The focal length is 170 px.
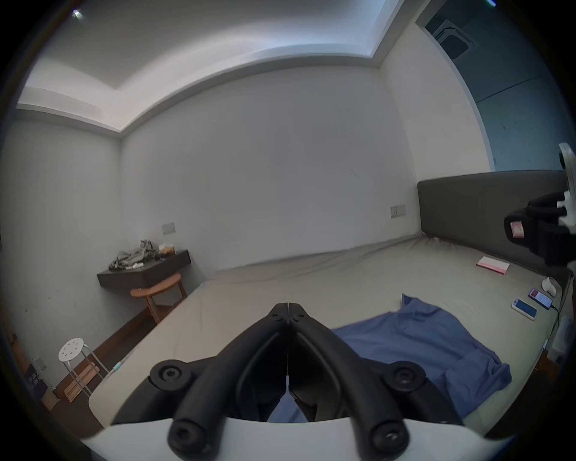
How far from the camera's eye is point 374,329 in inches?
18.37

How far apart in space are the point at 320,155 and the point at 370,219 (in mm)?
693

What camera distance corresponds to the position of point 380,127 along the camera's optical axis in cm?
124.6

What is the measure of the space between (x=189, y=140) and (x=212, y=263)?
1210mm

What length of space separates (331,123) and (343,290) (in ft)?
4.358

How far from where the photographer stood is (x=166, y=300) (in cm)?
147.7

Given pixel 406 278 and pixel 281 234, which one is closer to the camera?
pixel 406 278

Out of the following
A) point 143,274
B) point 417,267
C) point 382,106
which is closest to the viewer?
point 417,267

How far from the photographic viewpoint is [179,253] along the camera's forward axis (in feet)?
4.397

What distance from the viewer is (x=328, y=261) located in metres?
1.216

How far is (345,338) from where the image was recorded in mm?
474

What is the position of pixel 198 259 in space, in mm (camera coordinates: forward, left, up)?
(1484, 865, -267)

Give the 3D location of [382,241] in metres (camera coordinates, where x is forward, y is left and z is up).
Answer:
(1.398, -0.847, -0.091)

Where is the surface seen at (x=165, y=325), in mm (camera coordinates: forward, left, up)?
(641, 635, -487)

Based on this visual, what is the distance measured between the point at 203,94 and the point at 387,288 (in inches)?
87.64

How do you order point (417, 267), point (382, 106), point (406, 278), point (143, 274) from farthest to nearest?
point (382, 106) > point (143, 274) > point (417, 267) > point (406, 278)

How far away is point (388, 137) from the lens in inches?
49.47

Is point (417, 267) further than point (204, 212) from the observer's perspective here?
No

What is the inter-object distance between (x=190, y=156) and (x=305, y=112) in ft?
3.706

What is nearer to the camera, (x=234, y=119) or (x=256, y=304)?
(x=256, y=304)

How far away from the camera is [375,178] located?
4.340 feet

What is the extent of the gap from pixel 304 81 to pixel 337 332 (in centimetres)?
190.4

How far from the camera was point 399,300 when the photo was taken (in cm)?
58.5
